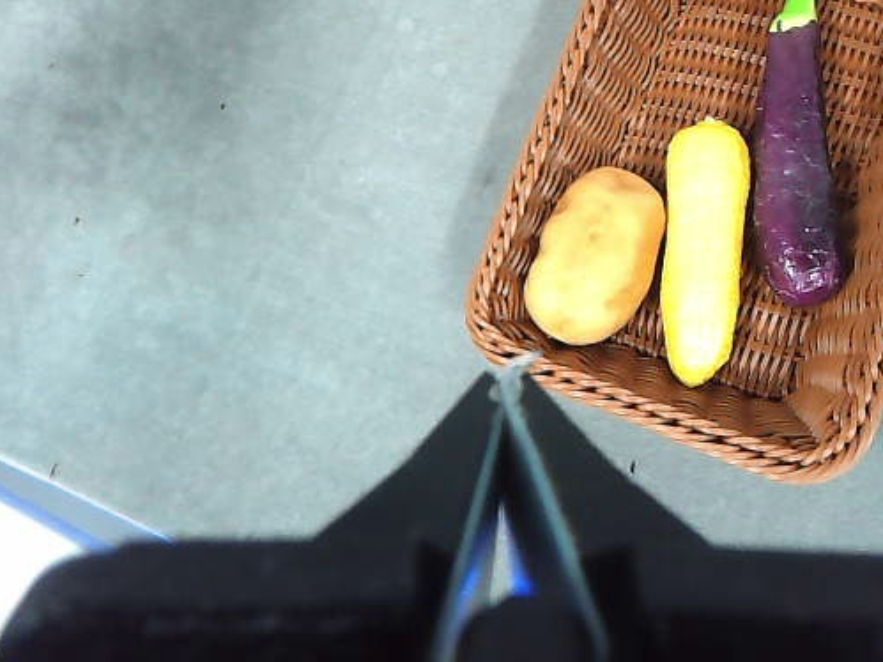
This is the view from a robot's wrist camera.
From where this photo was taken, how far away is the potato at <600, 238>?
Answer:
38.6 cm.
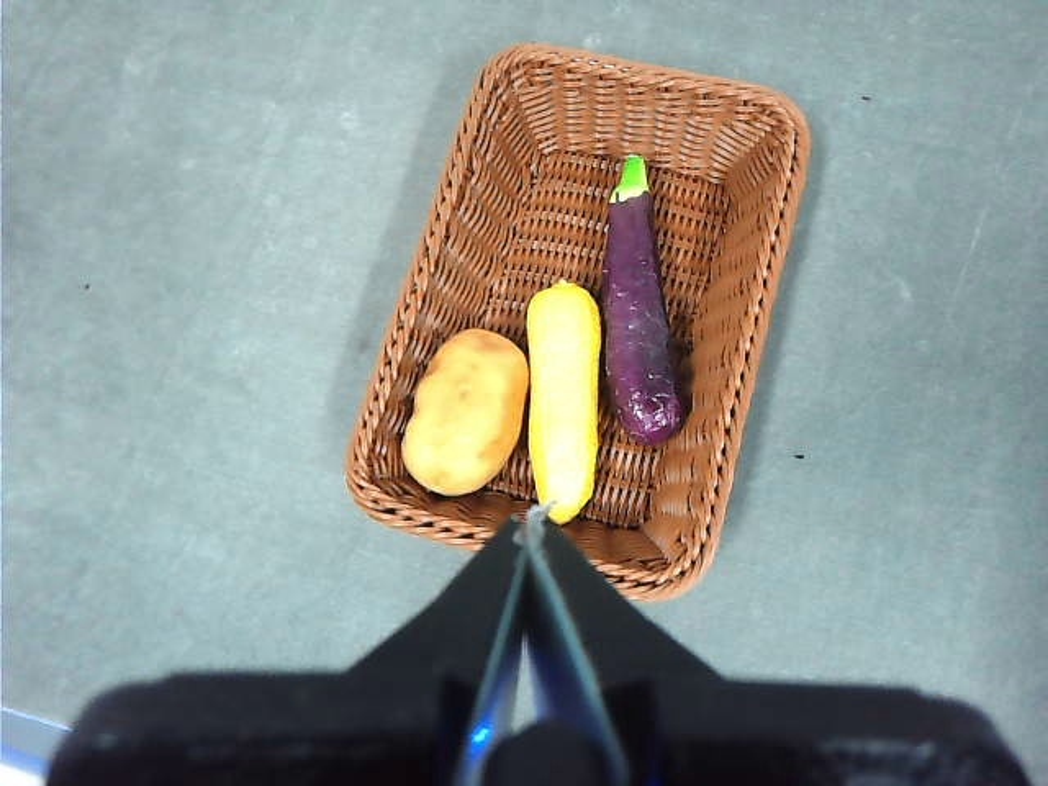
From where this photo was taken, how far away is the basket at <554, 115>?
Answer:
46.1 cm.
